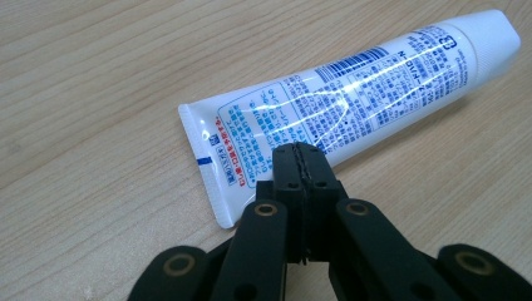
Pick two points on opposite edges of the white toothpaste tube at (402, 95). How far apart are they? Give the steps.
Physical size ≈ 15.9 cm
Edges: (200, 168), (512, 56)
Size in pixels = √((512 − 200)² + (168 − 56)²) = 331 px
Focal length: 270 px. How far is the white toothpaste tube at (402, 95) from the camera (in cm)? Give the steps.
Depth = focal length × physical size ÷ size in pixels = 270 × 15.9 ÷ 331 = 13.0 cm
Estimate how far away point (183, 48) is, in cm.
15.2
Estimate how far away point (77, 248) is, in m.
0.113
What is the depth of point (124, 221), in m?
0.118
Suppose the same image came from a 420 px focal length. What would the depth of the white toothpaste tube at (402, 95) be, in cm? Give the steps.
Depth = focal length × physical size ÷ size in pixels = 420 × 15.9 ÷ 331 = 20.2 cm
